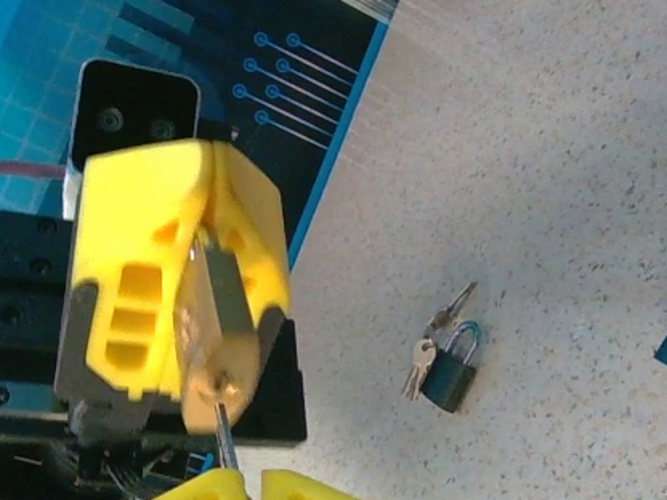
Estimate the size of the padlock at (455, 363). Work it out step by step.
Physical span ≈ 5.3 cm
Opposite edges: (436, 404), (476, 323)
Apparent span = sqrt((476 - 436)^2 + (404 - 323)^2) = 90 px
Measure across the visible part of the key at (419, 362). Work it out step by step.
Physical span ≈ 4.0 cm
Opposite edges: (405, 397), (430, 339)
Apparent span = sqrt((430 - 405)^2 + (397 - 339)^2) = 63 px
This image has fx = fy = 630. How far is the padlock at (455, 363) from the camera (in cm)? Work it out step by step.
Distance = focal length * physical span / apparent span = 630 * 5.3 / 90 = 37.1 cm
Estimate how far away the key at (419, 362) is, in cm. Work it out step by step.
Distance = focal length * physical span / apparent span = 630 * 4.0 / 63 = 40.0 cm
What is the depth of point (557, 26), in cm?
40.9
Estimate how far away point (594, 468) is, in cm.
25.2
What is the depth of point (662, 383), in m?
0.239
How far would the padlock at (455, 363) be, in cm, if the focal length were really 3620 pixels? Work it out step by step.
Distance = focal length * physical span / apparent span = 3620 * 5.3 / 90 = 213.2 cm
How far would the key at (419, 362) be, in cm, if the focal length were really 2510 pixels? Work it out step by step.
Distance = focal length * physical span / apparent span = 2510 * 4.0 / 63 = 159.4 cm
